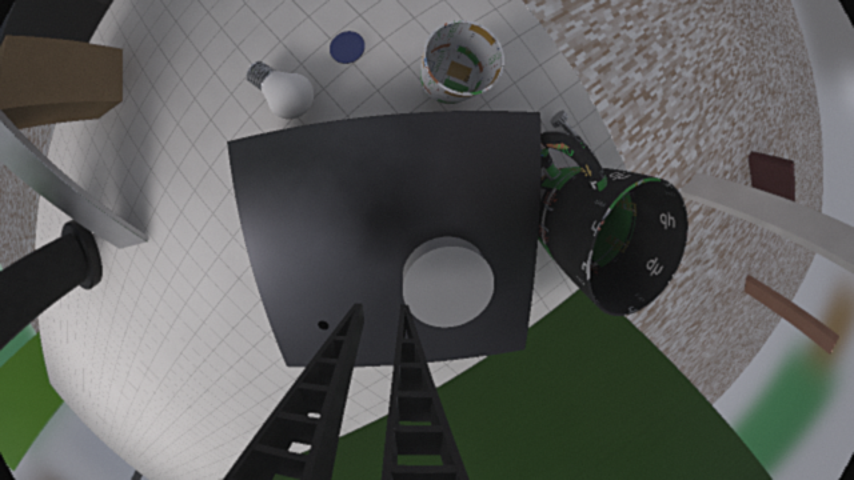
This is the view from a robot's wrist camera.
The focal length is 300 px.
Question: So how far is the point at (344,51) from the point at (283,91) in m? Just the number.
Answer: 0.053

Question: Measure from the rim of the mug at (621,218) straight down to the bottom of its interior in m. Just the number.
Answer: 0.095

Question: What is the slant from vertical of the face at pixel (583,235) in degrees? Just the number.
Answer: 1

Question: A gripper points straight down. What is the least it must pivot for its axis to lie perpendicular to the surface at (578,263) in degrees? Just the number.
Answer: 89

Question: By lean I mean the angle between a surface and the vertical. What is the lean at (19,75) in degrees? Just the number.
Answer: 0

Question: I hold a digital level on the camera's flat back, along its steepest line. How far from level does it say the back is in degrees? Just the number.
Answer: 20

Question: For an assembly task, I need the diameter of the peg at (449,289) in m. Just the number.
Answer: 0.048

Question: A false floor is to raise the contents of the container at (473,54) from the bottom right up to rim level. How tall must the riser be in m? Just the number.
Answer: 0.049

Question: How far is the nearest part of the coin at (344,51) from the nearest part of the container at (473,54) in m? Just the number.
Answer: 0.041

